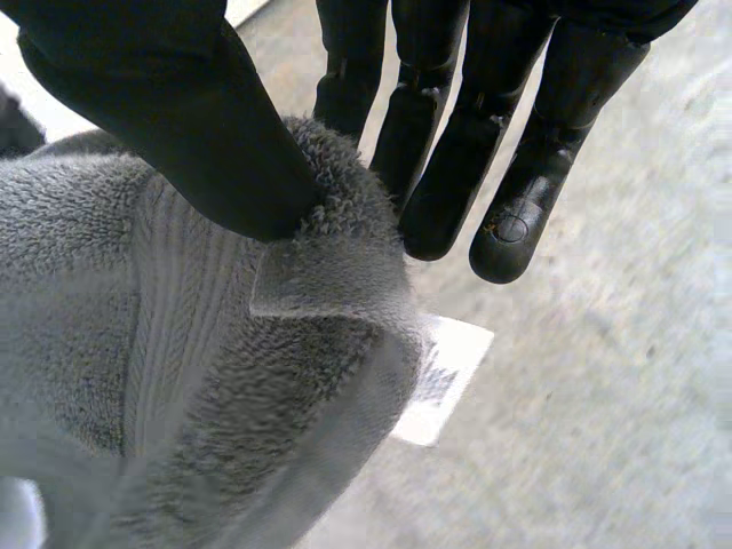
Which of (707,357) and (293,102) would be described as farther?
(293,102)

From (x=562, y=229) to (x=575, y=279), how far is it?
80mm

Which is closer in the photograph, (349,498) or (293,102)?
(349,498)

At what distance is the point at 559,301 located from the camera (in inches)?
26.07

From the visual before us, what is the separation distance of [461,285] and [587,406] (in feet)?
0.80

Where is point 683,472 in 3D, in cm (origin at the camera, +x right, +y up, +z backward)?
(41.7, -26.2, -57.9)

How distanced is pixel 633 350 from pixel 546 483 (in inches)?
8.67

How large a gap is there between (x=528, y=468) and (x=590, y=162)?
0.46 meters

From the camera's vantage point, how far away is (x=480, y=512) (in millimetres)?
629

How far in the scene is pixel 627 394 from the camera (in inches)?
24.19

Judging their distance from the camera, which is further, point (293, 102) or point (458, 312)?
point (293, 102)

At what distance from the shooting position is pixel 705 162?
65.1 centimetres

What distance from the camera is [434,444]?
0.66 m

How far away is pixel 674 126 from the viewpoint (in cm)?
67.2

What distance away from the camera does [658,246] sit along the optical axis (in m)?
0.64

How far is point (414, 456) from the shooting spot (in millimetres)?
668

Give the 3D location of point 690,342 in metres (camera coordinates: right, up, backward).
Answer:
(0.447, -0.098, -0.608)

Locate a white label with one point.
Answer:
[440, 379]
